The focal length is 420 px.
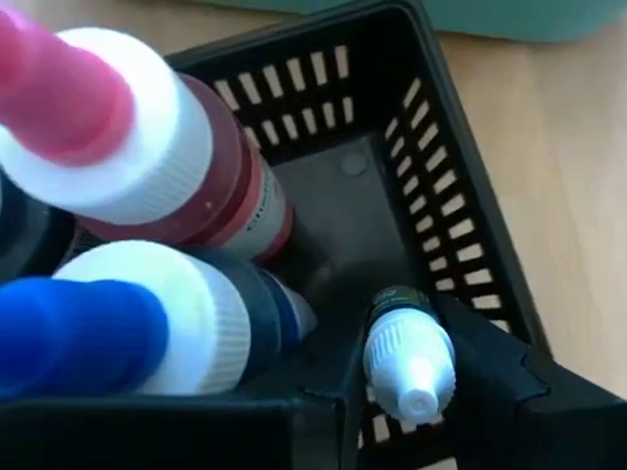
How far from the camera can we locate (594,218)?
0.462 ft

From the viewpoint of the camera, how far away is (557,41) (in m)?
0.149

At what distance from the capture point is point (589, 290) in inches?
5.44

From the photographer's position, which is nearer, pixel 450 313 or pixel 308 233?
pixel 450 313

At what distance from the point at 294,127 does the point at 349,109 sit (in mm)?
20

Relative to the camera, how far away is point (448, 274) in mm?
122

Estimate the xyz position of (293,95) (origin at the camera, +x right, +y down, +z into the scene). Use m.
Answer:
(-0.005, -0.041, 0.125)

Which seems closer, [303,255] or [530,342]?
[530,342]

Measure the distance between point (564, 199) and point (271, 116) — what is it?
0.106 m

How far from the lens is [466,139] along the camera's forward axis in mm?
97

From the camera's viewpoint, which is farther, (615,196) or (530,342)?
(615,196)

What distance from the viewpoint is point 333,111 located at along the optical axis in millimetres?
138

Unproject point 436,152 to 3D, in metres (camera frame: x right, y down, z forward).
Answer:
(0.034, -0.023, 0.113)

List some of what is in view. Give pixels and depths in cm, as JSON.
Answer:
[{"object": "black tray", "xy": [452, 227], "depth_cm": 11.6}, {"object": "white cap", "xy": [409, 370], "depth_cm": 6.2}]

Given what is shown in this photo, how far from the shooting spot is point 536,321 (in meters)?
0.089

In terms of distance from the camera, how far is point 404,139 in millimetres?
131

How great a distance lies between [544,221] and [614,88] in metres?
0.059

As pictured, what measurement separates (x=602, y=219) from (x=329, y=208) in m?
0.098
